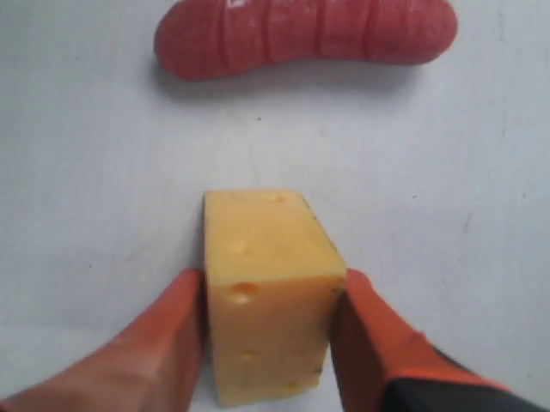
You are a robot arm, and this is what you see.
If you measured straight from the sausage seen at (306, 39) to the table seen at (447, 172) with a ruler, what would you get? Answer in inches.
3.1 in.
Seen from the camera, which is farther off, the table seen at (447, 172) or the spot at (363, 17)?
The table seen at (447, 172).
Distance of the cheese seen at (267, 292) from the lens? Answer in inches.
3.8 in.
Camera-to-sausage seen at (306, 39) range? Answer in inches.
4.9 in.
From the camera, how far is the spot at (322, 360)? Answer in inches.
4.6 in.
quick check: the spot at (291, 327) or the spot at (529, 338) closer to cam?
The spot at (291, 327).
